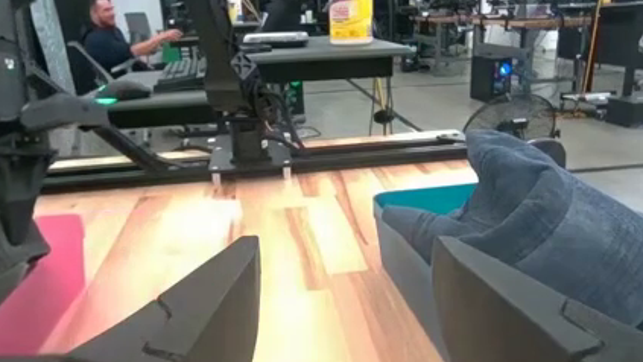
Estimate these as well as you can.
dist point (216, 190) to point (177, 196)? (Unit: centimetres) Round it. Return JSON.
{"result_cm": 6}
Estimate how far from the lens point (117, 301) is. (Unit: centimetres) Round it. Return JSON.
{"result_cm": 45}
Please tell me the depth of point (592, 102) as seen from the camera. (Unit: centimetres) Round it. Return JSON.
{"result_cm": 412}
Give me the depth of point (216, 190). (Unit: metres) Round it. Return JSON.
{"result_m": 0.71}
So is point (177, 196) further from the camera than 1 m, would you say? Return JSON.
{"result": false}
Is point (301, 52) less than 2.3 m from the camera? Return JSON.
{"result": true}
